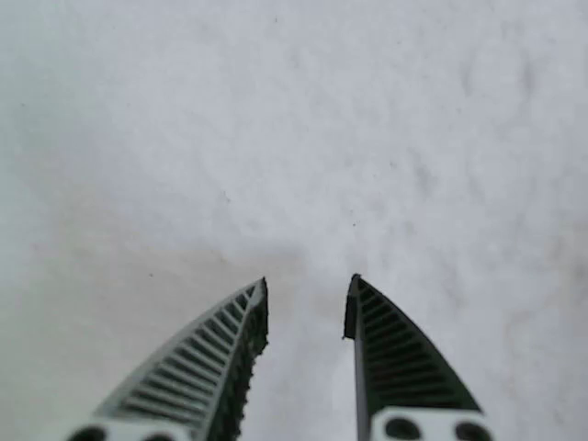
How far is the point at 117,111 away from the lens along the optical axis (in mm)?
146

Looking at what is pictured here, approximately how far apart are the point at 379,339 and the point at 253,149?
2.99 inches

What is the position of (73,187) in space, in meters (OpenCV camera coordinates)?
(-0.075, -0.010, 0.149)

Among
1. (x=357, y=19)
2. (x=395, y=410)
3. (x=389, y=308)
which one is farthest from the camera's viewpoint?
(x=357, y=19)

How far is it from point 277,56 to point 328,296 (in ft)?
0.276

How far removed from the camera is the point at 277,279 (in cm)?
14.6

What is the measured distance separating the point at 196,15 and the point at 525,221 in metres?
0.130

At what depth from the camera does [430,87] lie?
14.1 cm

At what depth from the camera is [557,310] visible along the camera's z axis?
0.139m

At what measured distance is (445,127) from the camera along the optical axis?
14.1cm

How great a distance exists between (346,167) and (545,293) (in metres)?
0.078

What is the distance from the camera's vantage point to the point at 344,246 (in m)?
0.144

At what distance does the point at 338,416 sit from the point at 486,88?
0.123 m

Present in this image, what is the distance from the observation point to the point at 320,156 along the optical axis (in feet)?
0.472

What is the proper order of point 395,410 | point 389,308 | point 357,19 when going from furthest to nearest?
1. point 357,19
2. point 389,308
3. point 395,410

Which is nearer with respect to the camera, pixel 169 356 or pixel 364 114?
pixel 169 356

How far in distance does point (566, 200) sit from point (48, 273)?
0.593 feet

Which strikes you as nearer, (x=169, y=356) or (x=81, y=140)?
(x=169, y=356)

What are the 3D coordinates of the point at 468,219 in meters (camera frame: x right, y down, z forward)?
(0.062, 0.001, 0.141)

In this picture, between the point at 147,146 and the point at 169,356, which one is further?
the point at 147,146

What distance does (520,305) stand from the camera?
140mm

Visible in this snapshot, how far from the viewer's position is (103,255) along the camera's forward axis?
150 mm

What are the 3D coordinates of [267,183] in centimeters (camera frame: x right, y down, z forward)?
(-0.6, -1.1, 14.5)
